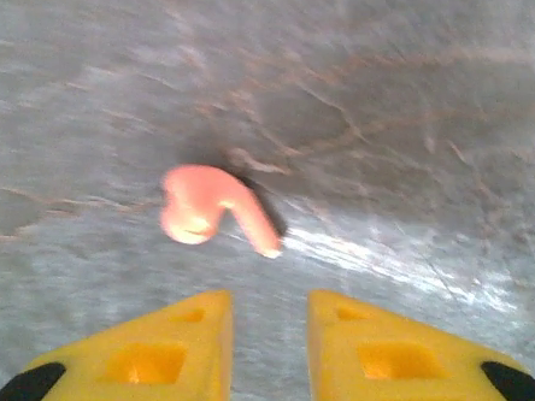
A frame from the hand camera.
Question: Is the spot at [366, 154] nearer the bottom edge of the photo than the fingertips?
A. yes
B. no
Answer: B.

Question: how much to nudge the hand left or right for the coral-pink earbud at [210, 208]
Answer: Left by 1.5 centimeters.

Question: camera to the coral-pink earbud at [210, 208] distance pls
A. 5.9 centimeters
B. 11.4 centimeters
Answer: B.

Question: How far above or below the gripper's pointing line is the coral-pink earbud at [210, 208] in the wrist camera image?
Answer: Up by 0.7 centimeters.

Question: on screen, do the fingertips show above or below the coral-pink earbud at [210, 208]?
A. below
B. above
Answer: A.

